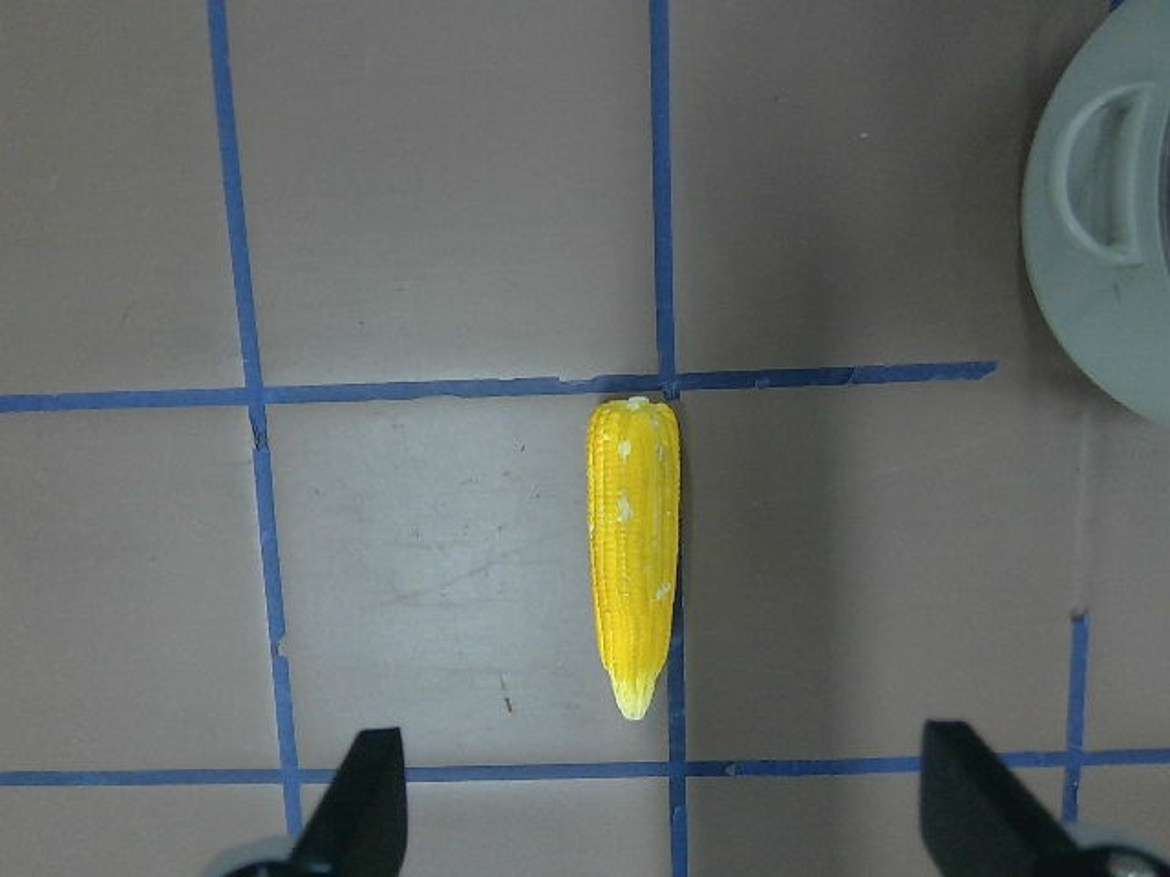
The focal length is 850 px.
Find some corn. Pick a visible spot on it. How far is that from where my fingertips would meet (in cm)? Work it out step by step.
Where the fingertips would meet: pixel (655, 744), depth ≈ 16.0 cm
Corn: pixel (631, 455), depth ≈ 43.6 cm
Ahead = object depth - fingertip depth = 43.6 - 16.0 = 27.6 cm
Right of the fingertips ≈ 0.8 cm
Down from the fingertips ≈ -4.9 cm
Total distance = √(ahead² + right² + down²) = √(27.6² + 0.8² + (-4.9)²) = 28.0 cm
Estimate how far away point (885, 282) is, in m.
0.469
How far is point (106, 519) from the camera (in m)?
0.501
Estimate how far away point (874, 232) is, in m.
0.464
